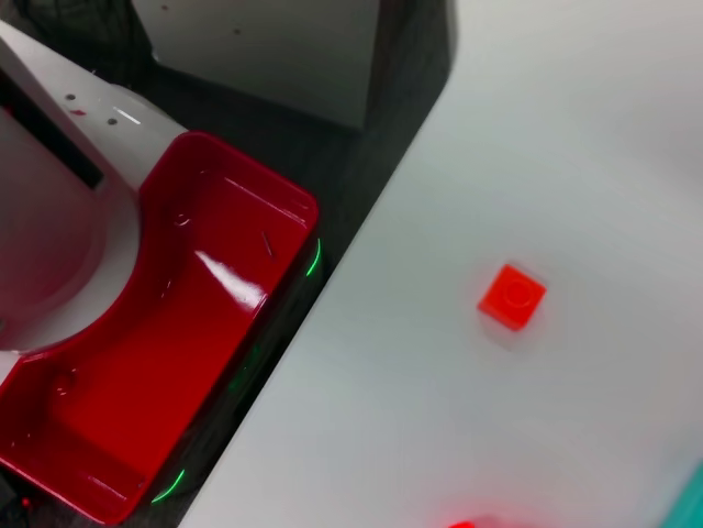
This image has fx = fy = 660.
Tell me how wide the red block is. Report lengths in centimeters. Reply in plain English. Something like 1.6 cm.
I'd like to know which is nearer the camera: the red block or the red shell. Reply in plain English. Should be the red block.
